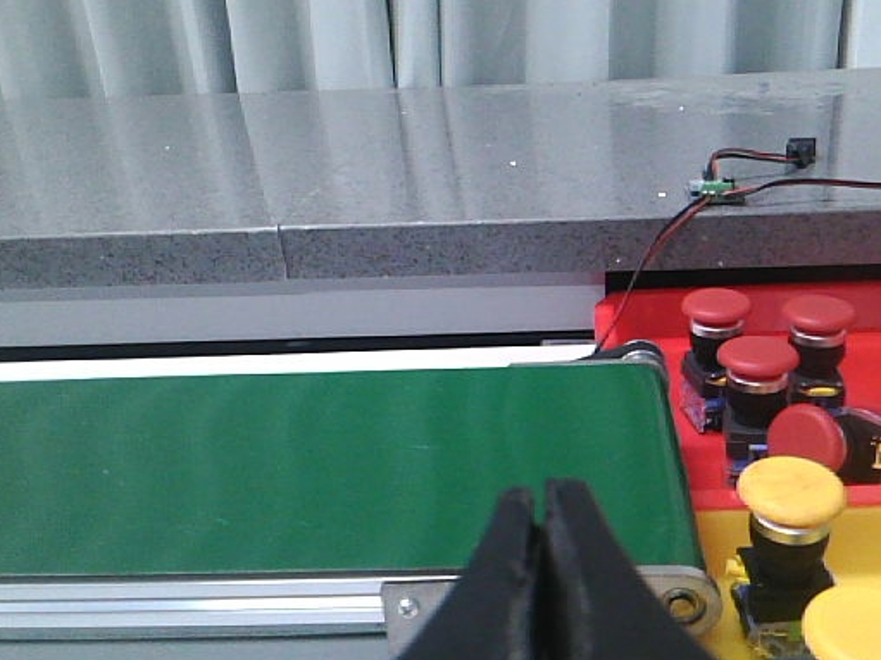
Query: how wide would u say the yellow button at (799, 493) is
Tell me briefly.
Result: About 1.5 inches, judging by the image.
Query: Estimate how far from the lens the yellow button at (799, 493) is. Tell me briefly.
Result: Roughly 12.2 inches.
